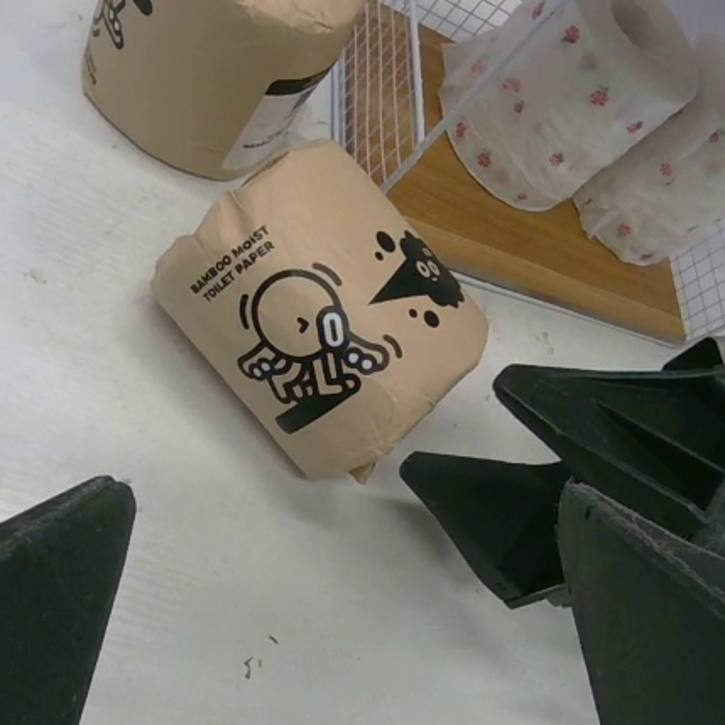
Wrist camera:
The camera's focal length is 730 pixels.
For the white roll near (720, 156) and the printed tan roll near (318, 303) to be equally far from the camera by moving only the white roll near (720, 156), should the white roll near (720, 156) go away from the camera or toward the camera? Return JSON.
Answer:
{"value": "toward the camera"}
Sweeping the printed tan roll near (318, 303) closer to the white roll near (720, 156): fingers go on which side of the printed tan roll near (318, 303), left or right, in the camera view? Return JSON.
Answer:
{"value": "left"}
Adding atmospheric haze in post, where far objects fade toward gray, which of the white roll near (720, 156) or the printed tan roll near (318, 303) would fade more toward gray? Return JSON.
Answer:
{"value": "the white roll"}
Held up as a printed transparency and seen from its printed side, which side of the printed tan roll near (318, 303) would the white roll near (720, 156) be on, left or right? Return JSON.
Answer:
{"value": "right"}
